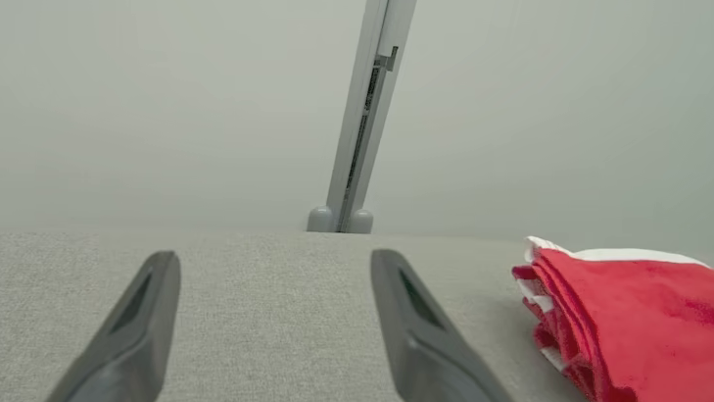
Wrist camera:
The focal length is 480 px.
[INFO] the garment near (648, 346) vs point (311, 205) farther: point (311, 205)
[INFO] point (585, 131) vs point (35, 138) farther: point (585, 131)
[INFO] distance camera to point (642, 147): 93.5 centimeters
[INFO] farthest of point (408, 374) and point (242, 341): point (242, 341)
[INFO] distance from camera to point (41, 176): 65.2 centimeters
